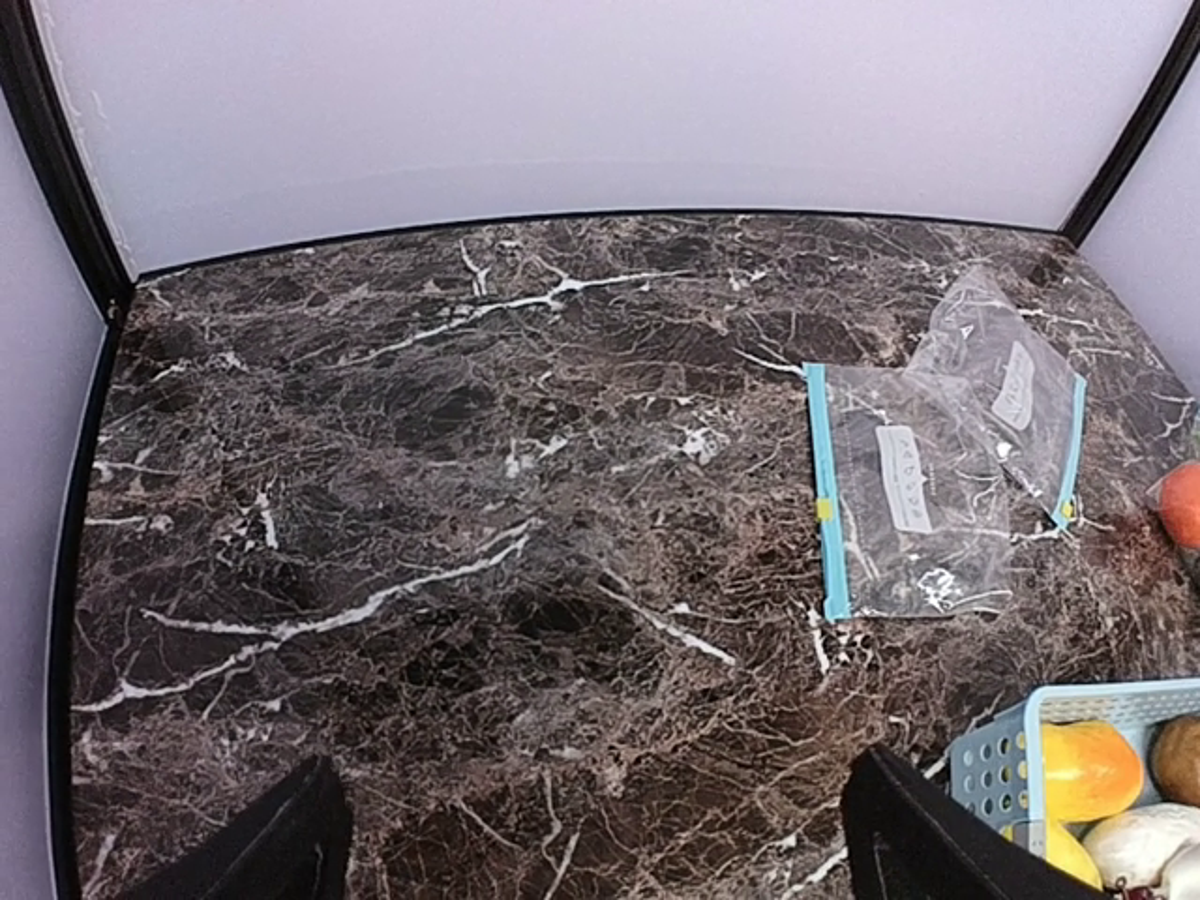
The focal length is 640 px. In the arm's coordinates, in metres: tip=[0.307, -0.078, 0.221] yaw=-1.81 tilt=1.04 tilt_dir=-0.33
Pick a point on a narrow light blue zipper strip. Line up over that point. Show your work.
Narrow light blue zipper strip: pixel (818, 398)
Spot straight below the gripper: (532, 832)
Offset right in the picture ≈ 0.194 m
Offset up in the picture ≈ 0.273 m
Picture right, in the arm's axes = (cos(yaw), sin(yaw)) = (cos(-1.81), sin(-1.81)) = (-0.237, -0.972)
Picture up, in the arm's axes = (-sin(yaw), cos(yaw)) = (0.972, -0.237)
Move = offset right × picture right + offset up × picture up = 0.194 × (-0.237, -0.972) + 0.273 × (0.972, -0.237) = (0.219, -0.253) m
New position = tip + move = (0.307, -0.078) + (0.219, -0.253) = (0.526, -0.331) m
Distance to move = √(0.219² + (-0.253)²) = 0.335 m
Lined up before the move (within 0.02 m)? 0.335 ≥ 0.02, so no
